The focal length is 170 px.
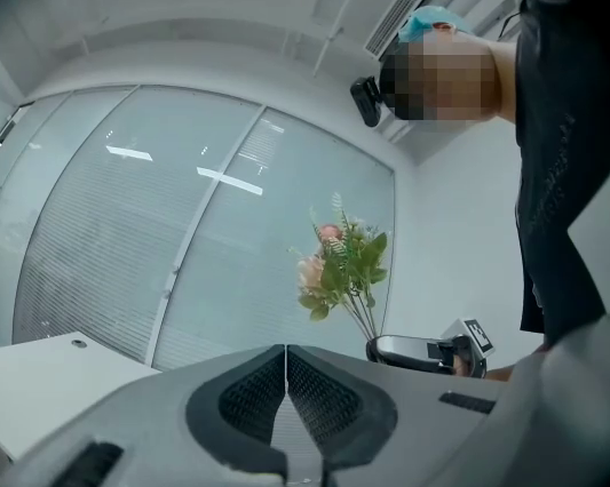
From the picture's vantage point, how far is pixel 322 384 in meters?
0.065

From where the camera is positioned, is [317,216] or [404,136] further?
[404,136]

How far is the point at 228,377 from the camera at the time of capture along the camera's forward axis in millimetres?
55

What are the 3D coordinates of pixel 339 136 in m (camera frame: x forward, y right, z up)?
(1.070, 0.237, 0.711)

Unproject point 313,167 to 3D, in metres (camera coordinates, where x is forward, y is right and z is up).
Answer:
(0.910, 0.048, 0.412)

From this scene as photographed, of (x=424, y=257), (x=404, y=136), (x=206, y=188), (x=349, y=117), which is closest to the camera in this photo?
(x=206, y=188)

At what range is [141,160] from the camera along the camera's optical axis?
59.3 centimetres

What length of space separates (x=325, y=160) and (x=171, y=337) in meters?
1.130

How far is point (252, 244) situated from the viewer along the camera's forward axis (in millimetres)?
671

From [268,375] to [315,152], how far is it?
1066 mm

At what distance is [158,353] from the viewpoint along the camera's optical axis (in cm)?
41.7

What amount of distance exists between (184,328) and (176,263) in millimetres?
246

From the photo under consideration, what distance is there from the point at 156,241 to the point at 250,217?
39.5 cm

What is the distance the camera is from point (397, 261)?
918 mm

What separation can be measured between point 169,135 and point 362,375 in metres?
1.150

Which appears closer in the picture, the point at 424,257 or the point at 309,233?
the point at 309,233

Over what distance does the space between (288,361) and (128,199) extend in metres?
0.912

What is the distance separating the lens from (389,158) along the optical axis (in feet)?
3.974

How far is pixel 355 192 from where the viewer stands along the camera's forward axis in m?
0.958

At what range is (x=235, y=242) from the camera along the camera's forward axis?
0.648m

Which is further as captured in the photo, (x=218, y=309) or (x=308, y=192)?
(x=308, y=192)

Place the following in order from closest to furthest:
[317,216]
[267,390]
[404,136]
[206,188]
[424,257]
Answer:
[267,390] < [206,188] < [317,216] < [424,257] < [404,136]

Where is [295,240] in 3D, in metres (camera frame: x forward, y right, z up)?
(0.742, -0.039, 0.013)
